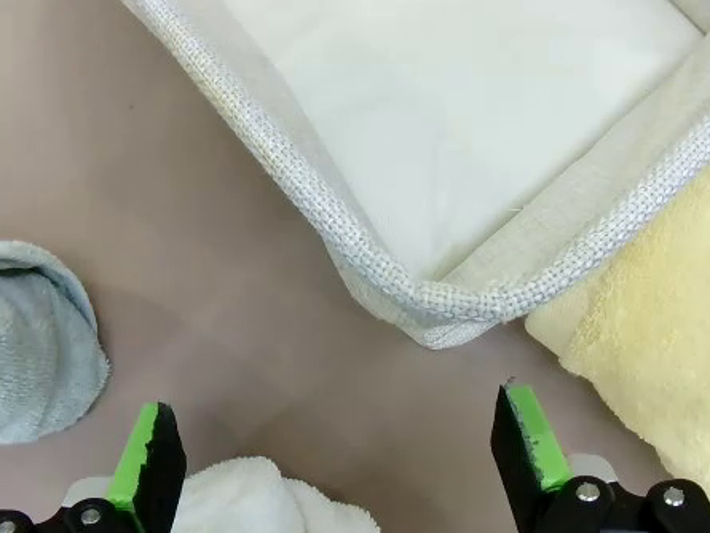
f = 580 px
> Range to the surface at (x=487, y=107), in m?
0.241 m.
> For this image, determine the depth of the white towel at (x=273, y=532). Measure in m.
0.181 m.
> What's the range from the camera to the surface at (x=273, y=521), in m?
0.183 m.
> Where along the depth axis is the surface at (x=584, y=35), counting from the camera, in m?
0.240 m.
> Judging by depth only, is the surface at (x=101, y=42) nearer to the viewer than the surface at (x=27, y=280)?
Nope.
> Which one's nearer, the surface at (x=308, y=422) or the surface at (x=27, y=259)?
The surface at (x=27, y=259).
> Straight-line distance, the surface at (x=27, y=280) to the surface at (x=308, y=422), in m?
0.133 m.
